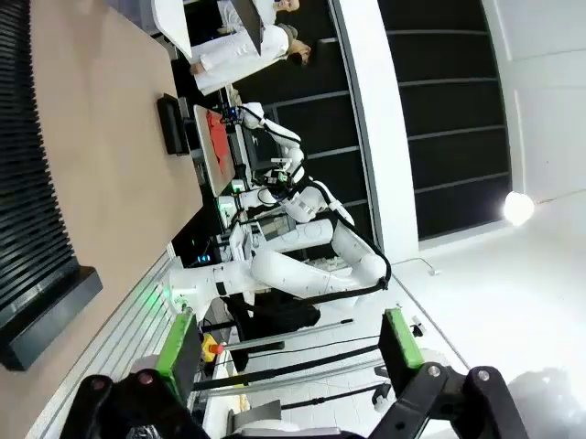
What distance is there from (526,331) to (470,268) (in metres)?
1.522

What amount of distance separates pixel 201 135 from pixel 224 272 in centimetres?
114.6

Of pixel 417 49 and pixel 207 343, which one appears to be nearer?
pixel 207 343

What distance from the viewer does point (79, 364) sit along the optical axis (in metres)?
0.482

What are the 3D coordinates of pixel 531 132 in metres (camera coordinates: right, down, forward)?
(3.814, -1.477, 4.177)

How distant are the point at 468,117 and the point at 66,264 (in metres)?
5.592

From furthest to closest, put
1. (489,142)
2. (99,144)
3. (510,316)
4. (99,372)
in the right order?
(489,142) → (510,316) → (99,372) → (99,144)

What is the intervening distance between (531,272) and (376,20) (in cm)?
413.9

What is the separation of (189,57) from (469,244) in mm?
4964

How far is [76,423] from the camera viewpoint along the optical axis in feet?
0.227

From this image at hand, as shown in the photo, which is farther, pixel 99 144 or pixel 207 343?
pixel 207 343

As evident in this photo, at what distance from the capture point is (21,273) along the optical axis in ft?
0.794

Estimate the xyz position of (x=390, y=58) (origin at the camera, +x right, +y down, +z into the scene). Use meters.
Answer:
(1.386, -2.347, 4.156)

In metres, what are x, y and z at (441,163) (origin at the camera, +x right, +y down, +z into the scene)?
(2.349, -0.967, 4.808)

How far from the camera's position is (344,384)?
305.1cm

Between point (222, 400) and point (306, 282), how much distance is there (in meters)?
0.585

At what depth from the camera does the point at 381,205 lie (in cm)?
471.2

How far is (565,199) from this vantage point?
383.8 centimetres

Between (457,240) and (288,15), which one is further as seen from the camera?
(457,240)

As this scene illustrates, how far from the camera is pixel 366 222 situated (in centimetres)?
511.9

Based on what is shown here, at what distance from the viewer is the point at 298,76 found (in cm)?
439.1

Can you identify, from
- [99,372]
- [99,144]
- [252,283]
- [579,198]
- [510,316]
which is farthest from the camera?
[579,198]

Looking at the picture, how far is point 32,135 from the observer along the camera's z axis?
0.288 metres
